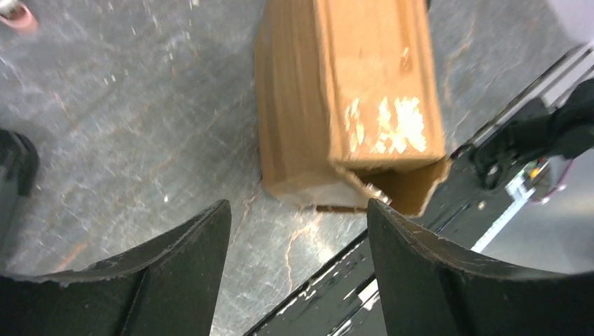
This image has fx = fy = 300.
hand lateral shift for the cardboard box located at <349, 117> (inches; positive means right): 1.1
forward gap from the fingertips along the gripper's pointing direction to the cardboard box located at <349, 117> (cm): 4.5
